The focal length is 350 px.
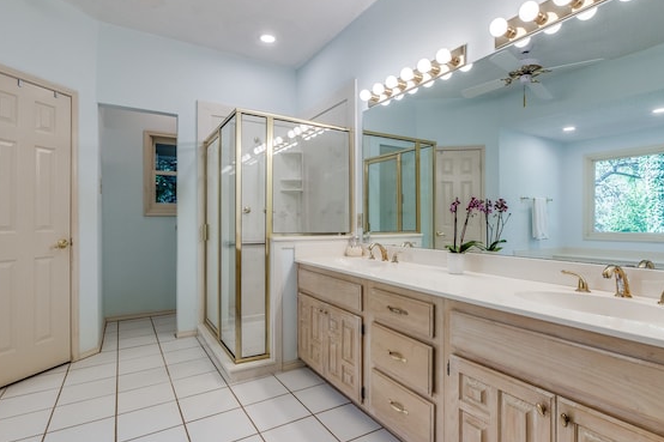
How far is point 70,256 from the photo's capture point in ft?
9.13

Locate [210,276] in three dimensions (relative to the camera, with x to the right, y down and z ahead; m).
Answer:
(-1.12, 0.51, 3.30)

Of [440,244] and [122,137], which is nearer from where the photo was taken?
[440,244]

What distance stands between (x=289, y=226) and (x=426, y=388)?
1.60m

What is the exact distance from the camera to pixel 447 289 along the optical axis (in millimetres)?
1371

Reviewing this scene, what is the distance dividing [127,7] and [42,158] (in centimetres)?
134

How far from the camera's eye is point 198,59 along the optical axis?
342 cm

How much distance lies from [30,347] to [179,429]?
145 centimetres

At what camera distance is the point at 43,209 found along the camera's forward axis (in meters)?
2.60

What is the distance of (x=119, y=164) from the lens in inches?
156

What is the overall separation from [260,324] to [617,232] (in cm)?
217

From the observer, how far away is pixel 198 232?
11.1 feet

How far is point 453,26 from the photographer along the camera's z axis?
6.54 feet

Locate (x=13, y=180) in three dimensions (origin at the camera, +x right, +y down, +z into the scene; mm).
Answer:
(-2101, -270, 2428)

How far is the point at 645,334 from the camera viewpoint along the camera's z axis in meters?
0.79

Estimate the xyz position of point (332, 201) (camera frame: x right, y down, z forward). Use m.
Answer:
(0.01, -0.16, 2.98)

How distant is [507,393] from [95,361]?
3008 mm

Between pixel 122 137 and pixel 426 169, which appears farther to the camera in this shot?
pixel 122 137

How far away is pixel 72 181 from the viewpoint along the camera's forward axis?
2789 millimetres

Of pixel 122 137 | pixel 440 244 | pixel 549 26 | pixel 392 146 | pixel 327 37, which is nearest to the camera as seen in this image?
pixel 549 26

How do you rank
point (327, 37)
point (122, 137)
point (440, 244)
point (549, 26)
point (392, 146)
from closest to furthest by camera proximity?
point (549, 26), point (440, 244), point (392, 146), point (327, 37), point (122, 137)

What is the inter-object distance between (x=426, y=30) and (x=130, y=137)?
338 centimetres

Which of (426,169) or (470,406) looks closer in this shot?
(470,406)
